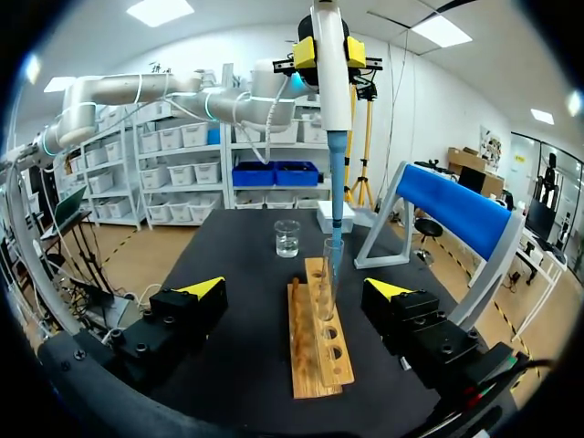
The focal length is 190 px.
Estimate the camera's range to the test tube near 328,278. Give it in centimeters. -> 20.6 cm.
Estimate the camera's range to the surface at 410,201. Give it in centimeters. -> 32.4 cm.
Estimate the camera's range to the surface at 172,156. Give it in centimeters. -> 208.7 cm.
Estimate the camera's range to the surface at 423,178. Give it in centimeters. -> 29.5 cm.
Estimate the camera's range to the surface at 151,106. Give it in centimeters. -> 140.9 cm.
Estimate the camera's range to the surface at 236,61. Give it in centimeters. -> 174.9 cm.
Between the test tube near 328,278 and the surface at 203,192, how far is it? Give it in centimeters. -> 227.9 cm.
